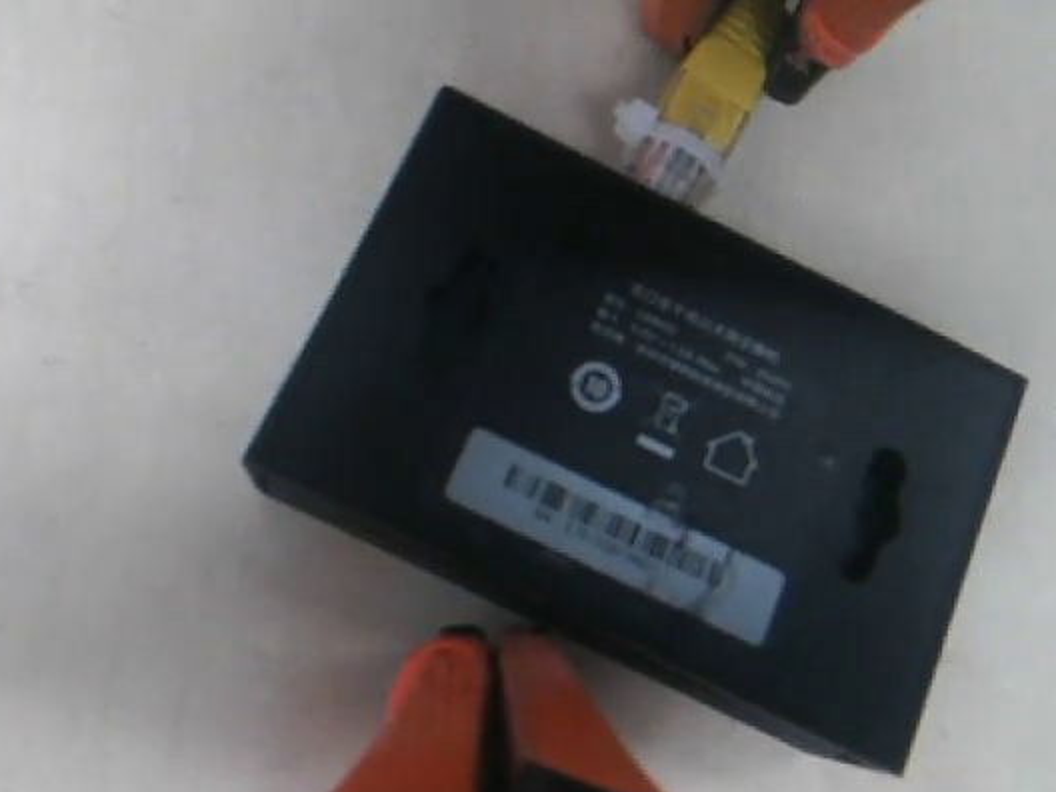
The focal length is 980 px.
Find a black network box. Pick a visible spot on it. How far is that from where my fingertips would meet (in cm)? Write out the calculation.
Where the fingertips would meet: pixel (498, 698), depth ≈ 12.0 cm
Black network box: pixel (561, 391), depth ≈ 11.6 cm
Forward = object depth - fingertip depth = 11.6 - 12.0 = -0.4 cm
Right of the fingertips ≈ 0.7 cm
Down from the fingertips ≈ -3.7 cm
Distance = √(forward² + right² + down²) = √((-0.4)² + 0.7² + (-3.7)²) = 3.8 cm
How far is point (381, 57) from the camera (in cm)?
14.5
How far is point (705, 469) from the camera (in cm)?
11.6
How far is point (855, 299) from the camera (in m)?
0.123
